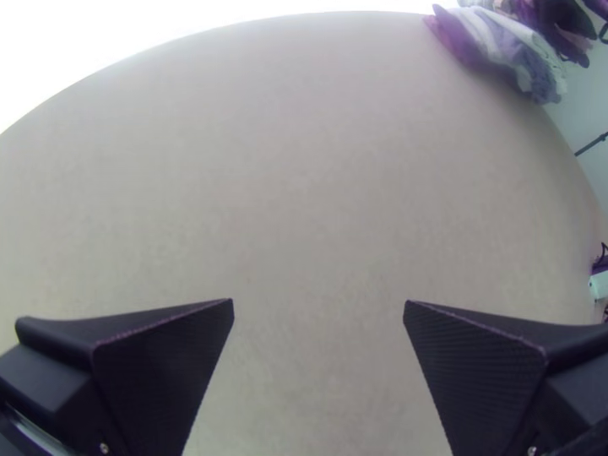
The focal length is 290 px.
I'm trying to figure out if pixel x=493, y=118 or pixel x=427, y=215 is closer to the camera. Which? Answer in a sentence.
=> Of pixel x=493, y=118 and pixel x=427, y=215, the shallower in depth is pixel x=427, y=215.
